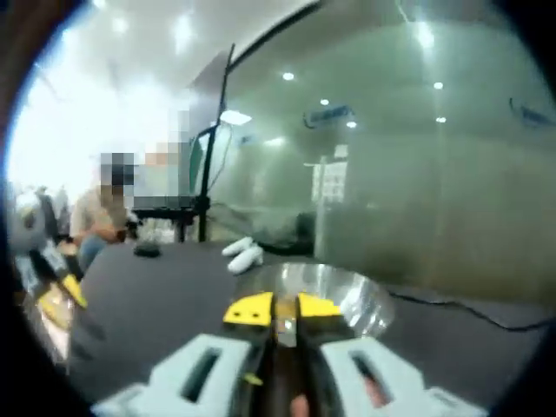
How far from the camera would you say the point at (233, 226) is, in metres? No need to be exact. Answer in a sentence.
That's 1.16m.
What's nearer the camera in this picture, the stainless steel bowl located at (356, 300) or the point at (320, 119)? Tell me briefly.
Should be the stainless steel bowl located at (356, 300).
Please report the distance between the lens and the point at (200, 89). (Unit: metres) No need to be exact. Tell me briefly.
0.66m or so.
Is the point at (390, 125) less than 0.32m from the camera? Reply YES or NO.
NO.
